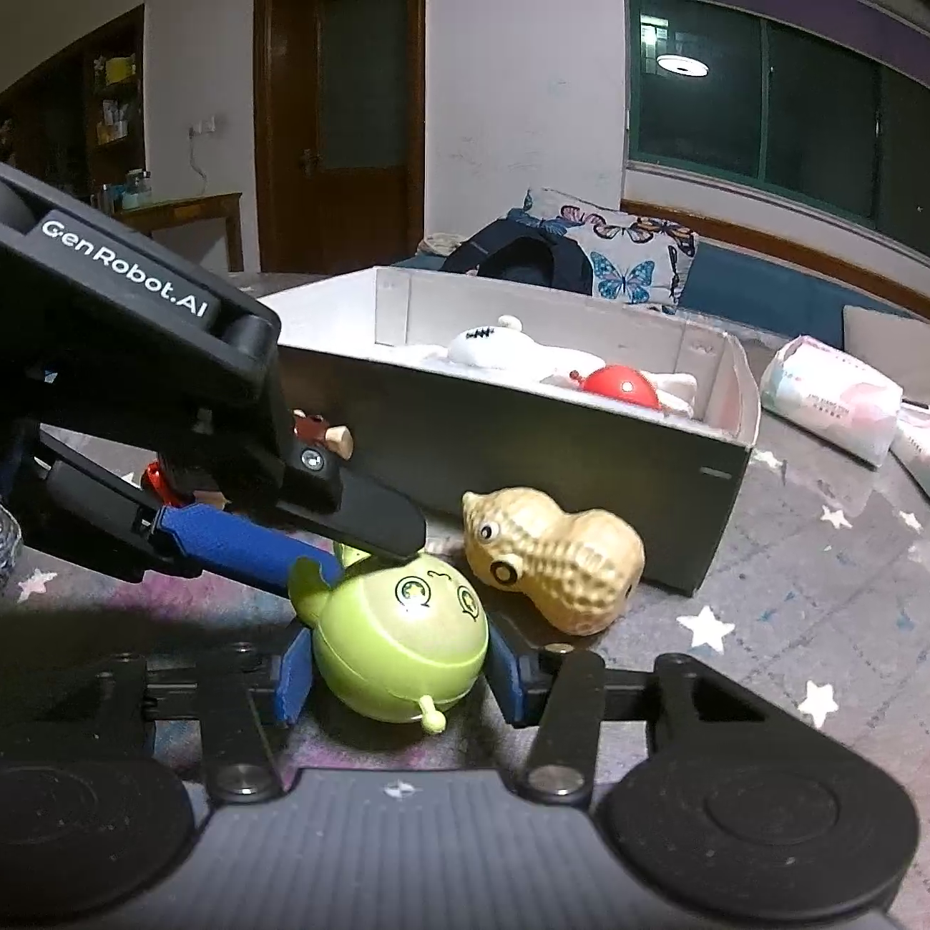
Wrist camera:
Query: Is the yellow-green toy's width under 70 millimetres?
Result: yes
